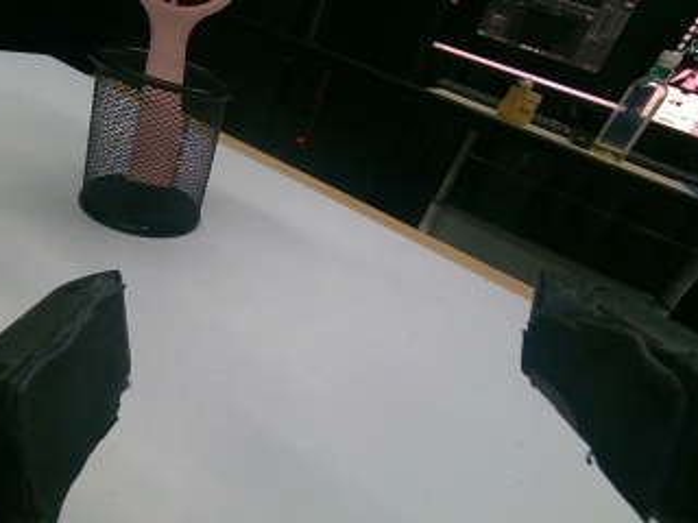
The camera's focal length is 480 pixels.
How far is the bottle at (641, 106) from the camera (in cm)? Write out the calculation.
True size ≈ 7.9 cm
Endpoints: (624, 94), (653, 114)
Size in pixels = √((653 - 624)² + (114 - 94)²) = 35 px
Distance = focal length · true size / size in pixels = 480 · 7.9 / 35 = 108.3 cm
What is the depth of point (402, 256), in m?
0.42
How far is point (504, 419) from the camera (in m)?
0.26
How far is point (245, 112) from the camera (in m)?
1.90
